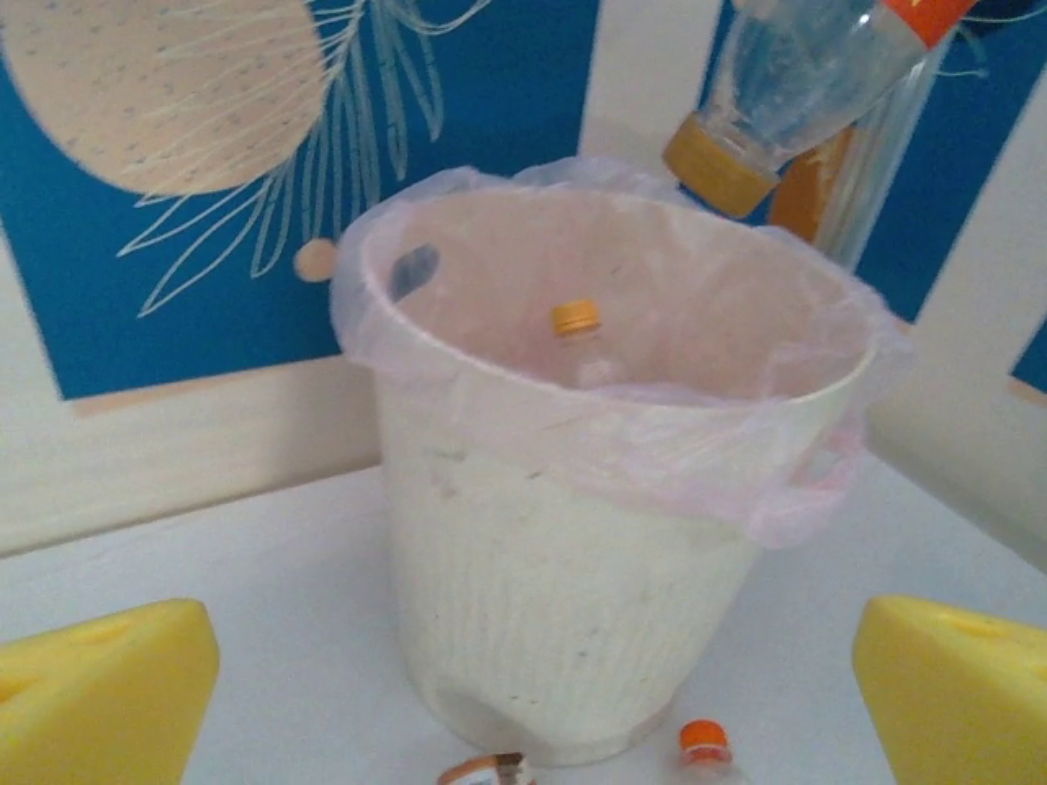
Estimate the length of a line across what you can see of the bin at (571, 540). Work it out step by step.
Real size: about 20.7 cm
Edge pixels: (383, 453), (828, 507)
Size in pixels = sqrt((828 - 383)^2 + (507 - 453)^2) = 448 px
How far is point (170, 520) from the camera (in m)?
0.54
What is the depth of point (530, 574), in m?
0.29
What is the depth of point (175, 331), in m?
0.47
